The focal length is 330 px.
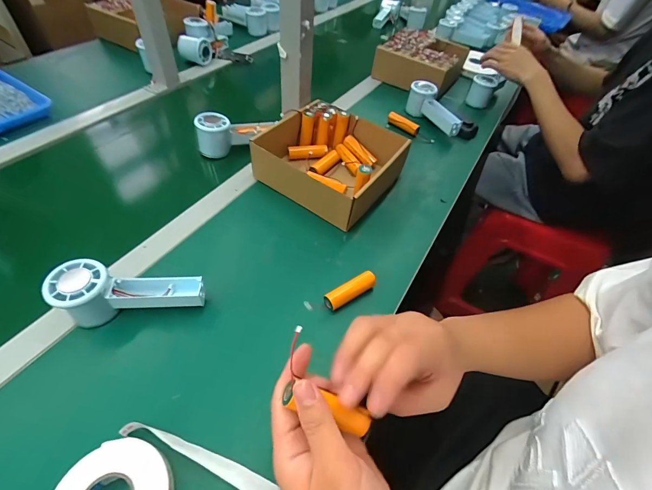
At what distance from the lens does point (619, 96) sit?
0.62 meters

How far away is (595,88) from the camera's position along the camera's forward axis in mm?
881

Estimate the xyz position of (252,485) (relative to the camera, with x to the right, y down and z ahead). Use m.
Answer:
(-0.065, 0.212, 0.287)

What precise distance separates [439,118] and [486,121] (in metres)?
0.11

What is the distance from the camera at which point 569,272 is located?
2.788ft

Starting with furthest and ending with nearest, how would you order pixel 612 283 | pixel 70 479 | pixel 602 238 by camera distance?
pixel 602 238
pixel 612 283
pixel 70 479

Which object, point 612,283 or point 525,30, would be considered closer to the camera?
point 612,283

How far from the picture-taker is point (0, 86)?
0.64 meters

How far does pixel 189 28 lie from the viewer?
0.83m

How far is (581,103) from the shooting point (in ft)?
2.96

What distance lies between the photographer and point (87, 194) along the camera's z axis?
0.89 metres

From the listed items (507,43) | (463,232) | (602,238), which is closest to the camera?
(507,43)

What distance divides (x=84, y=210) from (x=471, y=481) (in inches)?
41.67

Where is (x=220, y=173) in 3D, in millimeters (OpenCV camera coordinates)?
(-200, -136, 617)

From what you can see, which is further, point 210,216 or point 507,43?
point 507,43

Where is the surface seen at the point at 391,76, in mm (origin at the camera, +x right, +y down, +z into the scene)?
(165, -423, 819)

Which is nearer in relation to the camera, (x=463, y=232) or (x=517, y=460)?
(x=517, y=460)

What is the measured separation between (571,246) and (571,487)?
0.76m

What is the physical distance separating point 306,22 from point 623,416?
574 mm

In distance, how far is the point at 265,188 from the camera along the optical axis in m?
0.54

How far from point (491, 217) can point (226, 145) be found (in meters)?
0.74

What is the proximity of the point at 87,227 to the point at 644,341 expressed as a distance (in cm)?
115.6

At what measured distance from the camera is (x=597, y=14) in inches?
56.14
